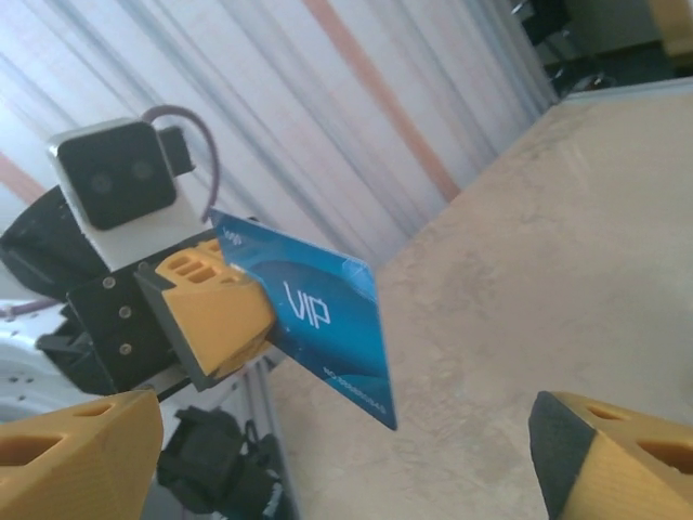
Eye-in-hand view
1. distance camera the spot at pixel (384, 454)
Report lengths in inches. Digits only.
17.6
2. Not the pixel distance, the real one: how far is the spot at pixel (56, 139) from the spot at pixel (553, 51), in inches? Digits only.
124.6
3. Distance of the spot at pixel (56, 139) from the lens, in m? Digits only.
0.178
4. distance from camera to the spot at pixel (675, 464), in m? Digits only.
0.071
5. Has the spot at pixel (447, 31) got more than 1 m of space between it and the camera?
nope
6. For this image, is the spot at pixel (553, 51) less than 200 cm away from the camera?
nope
